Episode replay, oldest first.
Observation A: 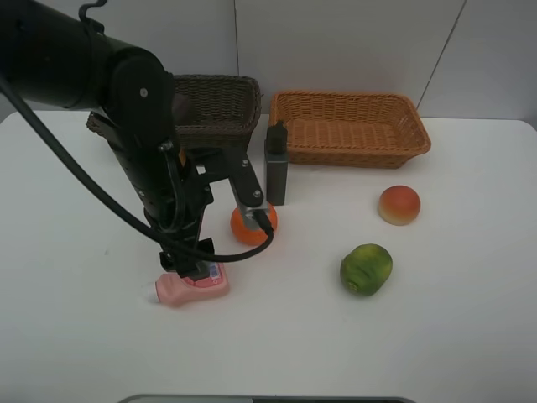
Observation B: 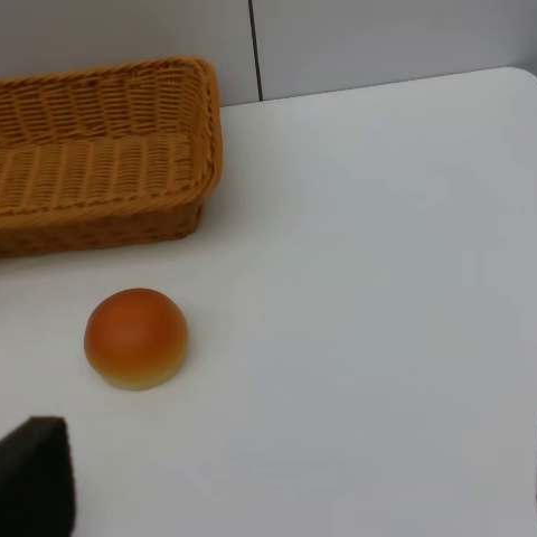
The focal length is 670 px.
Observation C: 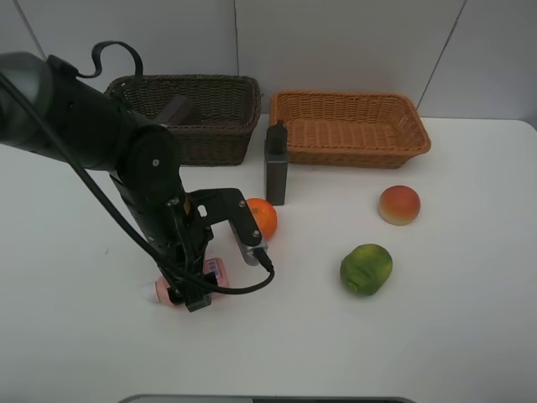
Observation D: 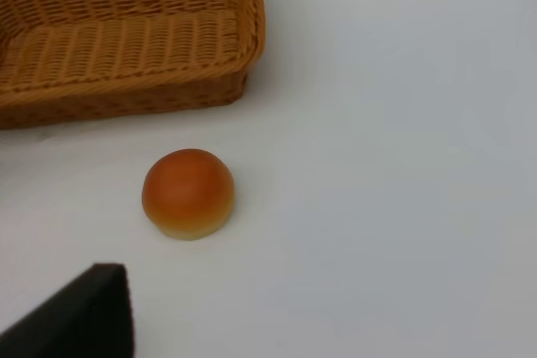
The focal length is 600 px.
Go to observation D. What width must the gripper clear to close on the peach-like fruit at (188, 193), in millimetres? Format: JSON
{"result_mm": 66}
